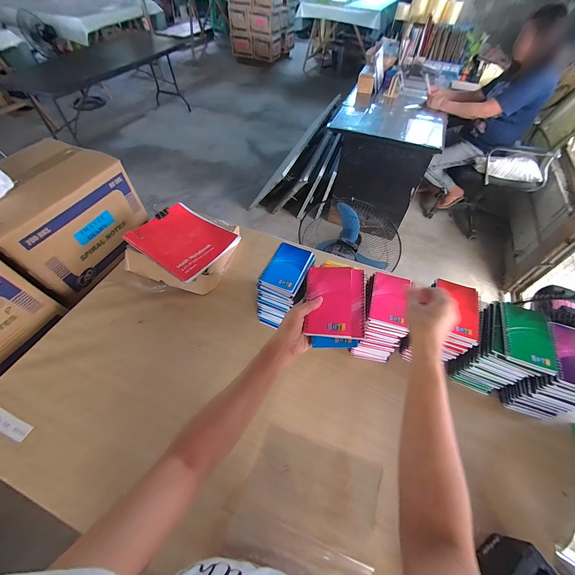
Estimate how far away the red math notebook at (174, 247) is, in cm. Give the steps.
Edge pixels: (124, 237), (239, 239)
Physical size ≈ 34.6 cm
Size in the image = √((239 − 124)² + (239 − 237)²) = 115 px
Focal length ≈ 260 px
Depth = focal length × physical size ÷ size in the image = 260 × 34.6 ÷ 115 = 78.2 cm
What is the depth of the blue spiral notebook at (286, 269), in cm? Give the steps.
Edge pixels: (299, 247), (276, 287)
Physical size ≈ 11.0 cm
Size in the image = √((299 − 276)² + (287 − 247)²) = 46 px
Depth = focal length × physical size ÷ size in the image = 260 × 11.0 ÷ 46 = 62.2 cm
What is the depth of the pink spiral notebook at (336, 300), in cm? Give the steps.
Edge pixels: (333, 266), (333, 338)
Physical size ≈ 13.0 cm
Size in the image = 338 − 266 = 72 px
Depth = focal length × physical size ÷ size in the image = 260 × 13.0 ÷ 72 = 46.9 cm
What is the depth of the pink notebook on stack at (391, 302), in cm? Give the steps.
Edge pixels: (392, 275), (384, 324)
Physical size ≈ 10.7 cm
Size in the image = √((392 − 384)² + (324 − 275)²) = 50 px
Depth = focal length × physical size ÷ size in the image = 260 × 10.7 ÷ 50 = 55.6 cm
